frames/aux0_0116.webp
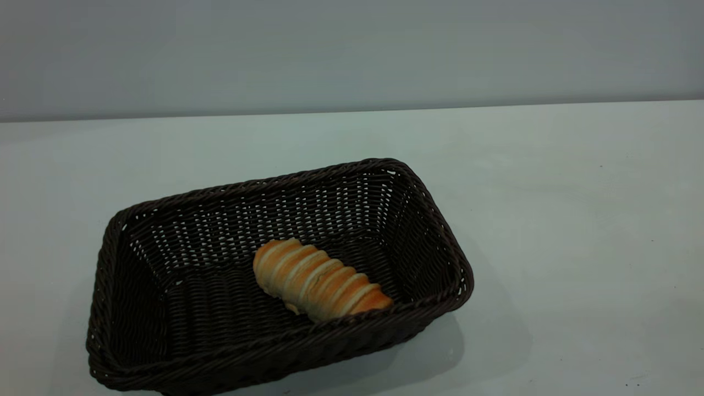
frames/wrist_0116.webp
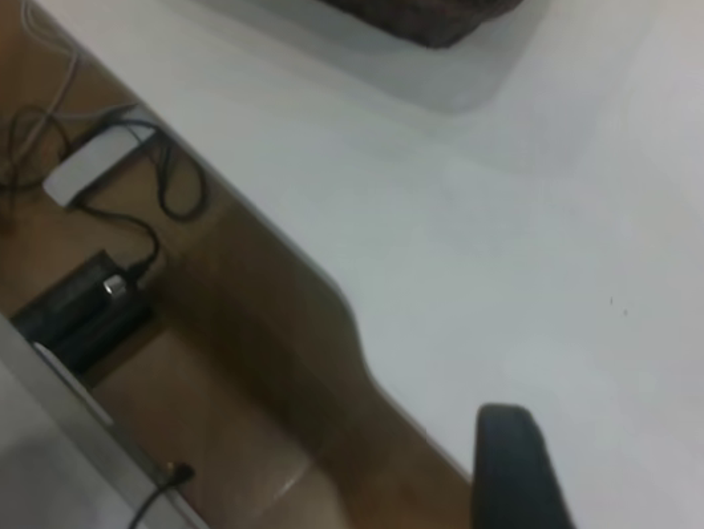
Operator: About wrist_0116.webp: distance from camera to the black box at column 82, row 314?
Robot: Close to 1.22 metres.
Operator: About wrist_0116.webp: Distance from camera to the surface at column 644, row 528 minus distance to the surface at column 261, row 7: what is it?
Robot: -0.09 metres, approximately.
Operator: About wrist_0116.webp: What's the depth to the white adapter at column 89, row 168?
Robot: Approximately 1.37 metres.
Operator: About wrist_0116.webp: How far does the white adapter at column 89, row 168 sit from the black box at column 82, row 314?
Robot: 0.28 metres
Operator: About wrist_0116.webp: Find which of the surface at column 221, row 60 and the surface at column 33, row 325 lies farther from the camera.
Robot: The surface at column 33, row 325 sits farther back.
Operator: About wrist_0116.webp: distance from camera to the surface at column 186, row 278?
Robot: Around 1.28 metres.
